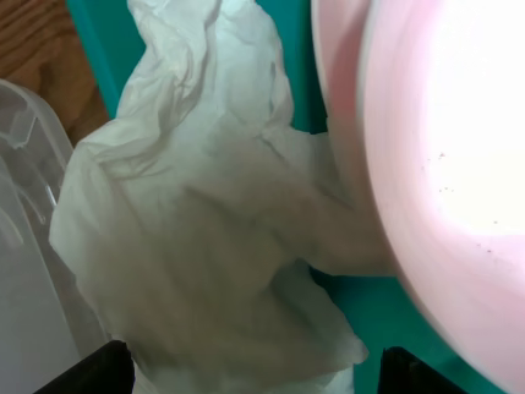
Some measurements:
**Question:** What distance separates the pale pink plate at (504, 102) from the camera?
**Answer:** 0.100 m

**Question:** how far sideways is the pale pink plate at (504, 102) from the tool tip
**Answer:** right: 0.064 m

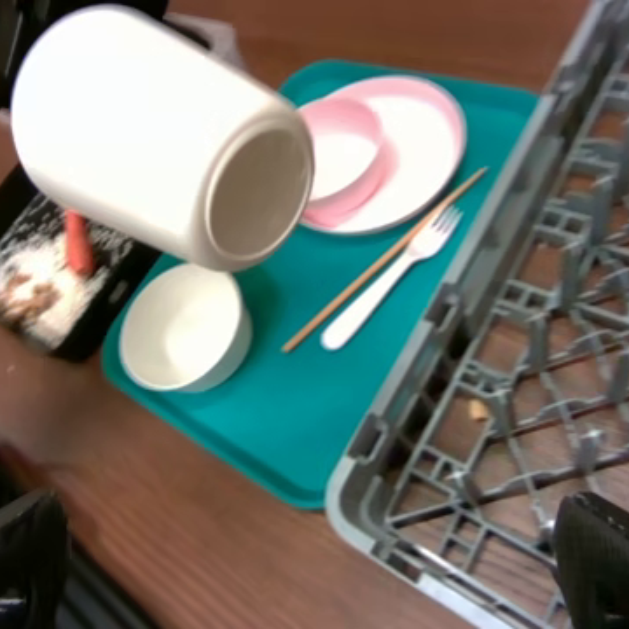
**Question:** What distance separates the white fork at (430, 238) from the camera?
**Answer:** 0.486 m

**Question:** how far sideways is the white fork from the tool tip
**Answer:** right: 0.100 m

